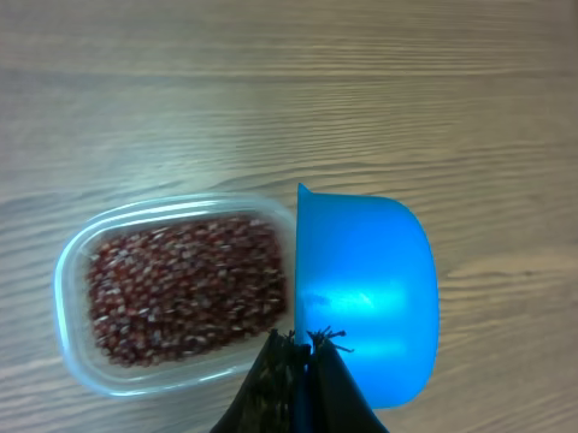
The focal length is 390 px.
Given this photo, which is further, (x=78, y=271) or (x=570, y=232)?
(x=570, y=232)

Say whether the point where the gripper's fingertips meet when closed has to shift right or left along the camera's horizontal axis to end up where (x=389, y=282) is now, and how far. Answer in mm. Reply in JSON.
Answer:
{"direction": "right", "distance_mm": 24}

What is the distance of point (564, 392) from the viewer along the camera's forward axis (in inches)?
16.58

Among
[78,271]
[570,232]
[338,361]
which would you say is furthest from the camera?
[570,232]

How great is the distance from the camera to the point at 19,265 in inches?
11.43

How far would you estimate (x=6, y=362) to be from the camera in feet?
0.93

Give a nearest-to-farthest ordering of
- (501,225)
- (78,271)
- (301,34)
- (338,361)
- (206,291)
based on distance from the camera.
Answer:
(338,361) → (78,271) → (206,291) → (301,34) → (501,225)

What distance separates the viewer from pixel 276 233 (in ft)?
0.97

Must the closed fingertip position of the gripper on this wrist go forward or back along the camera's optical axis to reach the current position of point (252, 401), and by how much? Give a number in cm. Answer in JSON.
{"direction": "back", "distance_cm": 3.3}

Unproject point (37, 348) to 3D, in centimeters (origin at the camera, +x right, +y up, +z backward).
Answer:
(-18.1, -9.5, -29.0)

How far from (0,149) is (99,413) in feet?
0.68

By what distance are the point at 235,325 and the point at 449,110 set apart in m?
0.31

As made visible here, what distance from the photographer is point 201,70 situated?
13.19 inches

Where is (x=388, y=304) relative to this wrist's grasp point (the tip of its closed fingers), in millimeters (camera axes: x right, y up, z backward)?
(23, 9, -14)

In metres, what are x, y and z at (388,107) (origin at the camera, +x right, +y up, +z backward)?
(0.099, 0.109, -0.383)

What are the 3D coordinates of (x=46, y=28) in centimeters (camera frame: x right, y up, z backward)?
(-18.4, 14.4, -30.5)

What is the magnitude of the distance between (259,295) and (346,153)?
16.0 cm

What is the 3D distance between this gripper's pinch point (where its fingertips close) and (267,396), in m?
0.03

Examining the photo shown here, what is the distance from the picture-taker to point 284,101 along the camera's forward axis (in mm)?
354

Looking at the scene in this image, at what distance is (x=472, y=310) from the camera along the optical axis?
1.294 feet

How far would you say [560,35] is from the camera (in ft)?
1.50

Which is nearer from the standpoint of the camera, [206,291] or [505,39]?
[206,291]

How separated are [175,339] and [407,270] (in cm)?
19.8

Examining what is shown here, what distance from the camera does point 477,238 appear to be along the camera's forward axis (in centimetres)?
40.2

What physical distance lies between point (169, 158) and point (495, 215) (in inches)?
13.26

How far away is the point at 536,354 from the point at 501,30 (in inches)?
14.49

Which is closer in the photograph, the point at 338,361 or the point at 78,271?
the point at 338,361
